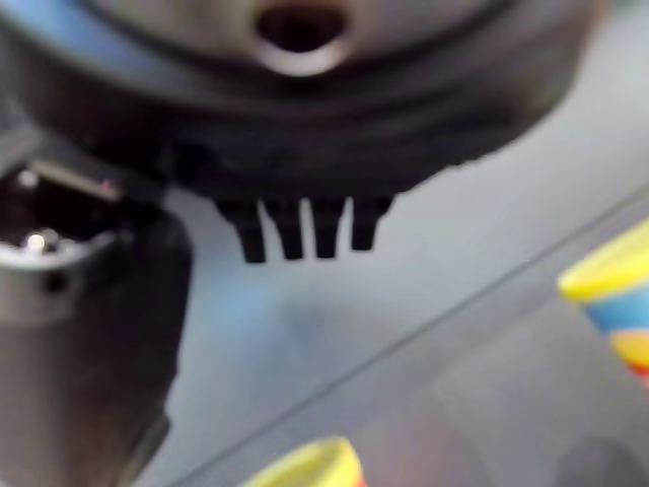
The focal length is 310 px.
Q: Please tell me the depth of the spot at pixel (257, 260) as seen from the camera.
A: Approx. 128 mm
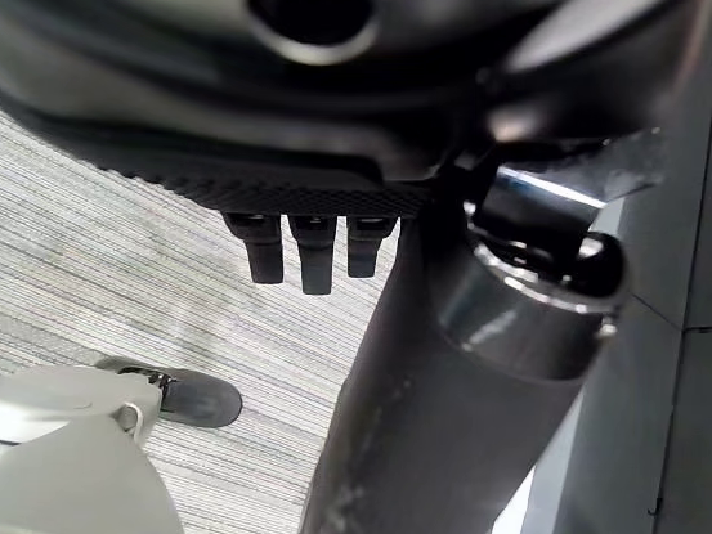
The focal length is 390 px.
Q: Please tell me the depth of the spot at pixel (461, 106) as seen from the camera.
A: Approx. 51 mm
